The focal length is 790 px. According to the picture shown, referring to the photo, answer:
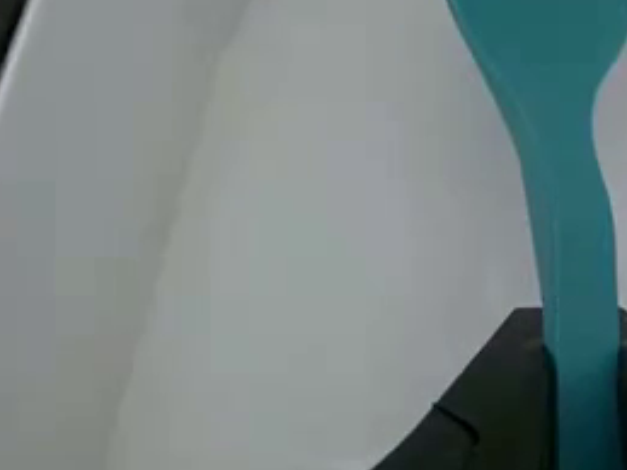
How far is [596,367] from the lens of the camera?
0.085 metres

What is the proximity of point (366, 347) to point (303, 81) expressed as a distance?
0.060m

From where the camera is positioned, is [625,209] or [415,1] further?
[415,1]

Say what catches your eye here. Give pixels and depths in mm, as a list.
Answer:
- teal spoon [545, 20]: 107 mm

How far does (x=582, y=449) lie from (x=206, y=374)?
95 millimetres

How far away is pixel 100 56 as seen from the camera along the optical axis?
138mm

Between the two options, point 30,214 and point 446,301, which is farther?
point 446,301

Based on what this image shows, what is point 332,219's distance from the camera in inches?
6.52

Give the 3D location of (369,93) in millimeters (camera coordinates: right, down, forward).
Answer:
(12, -31, 170)

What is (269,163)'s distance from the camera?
0.172 m

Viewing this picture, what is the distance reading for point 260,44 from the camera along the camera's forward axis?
0.177 metres

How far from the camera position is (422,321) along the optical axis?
0.512ft

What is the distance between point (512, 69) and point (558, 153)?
0.051ft

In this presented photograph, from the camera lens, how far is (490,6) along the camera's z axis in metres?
0.110

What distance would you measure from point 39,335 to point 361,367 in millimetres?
57

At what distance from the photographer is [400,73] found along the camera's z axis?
0.169 meters

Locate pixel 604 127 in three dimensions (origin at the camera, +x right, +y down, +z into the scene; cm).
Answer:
(6.0, -2.2, 15.5)
